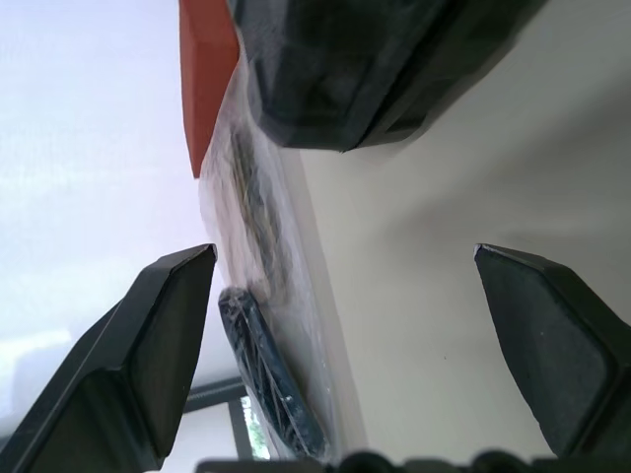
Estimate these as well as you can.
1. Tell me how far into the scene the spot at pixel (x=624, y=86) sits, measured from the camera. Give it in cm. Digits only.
8.0
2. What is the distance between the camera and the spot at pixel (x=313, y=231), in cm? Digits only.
25.4
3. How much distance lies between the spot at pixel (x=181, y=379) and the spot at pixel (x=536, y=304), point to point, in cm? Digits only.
7.2
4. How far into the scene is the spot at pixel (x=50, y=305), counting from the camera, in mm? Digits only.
734
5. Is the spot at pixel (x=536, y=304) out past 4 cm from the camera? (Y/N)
Y
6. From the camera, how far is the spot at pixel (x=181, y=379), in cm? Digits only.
7.7
